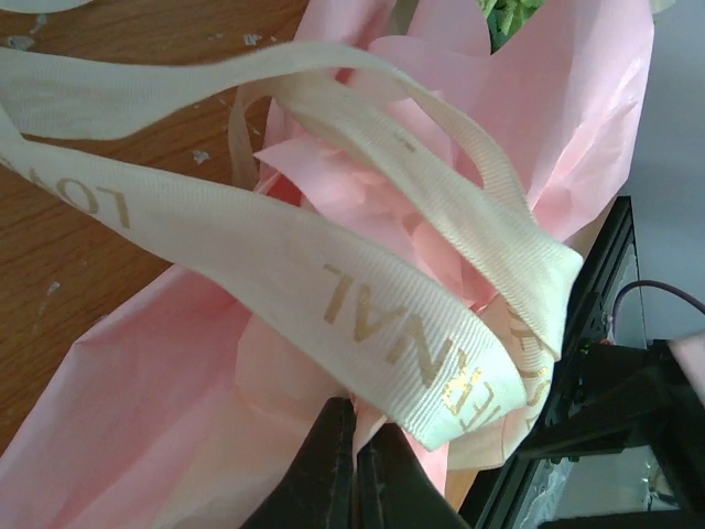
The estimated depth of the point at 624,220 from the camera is 60.6cm.
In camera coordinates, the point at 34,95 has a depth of 12.8cm.
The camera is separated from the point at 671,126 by 54.7cm.
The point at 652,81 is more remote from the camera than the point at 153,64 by 38.2cm.
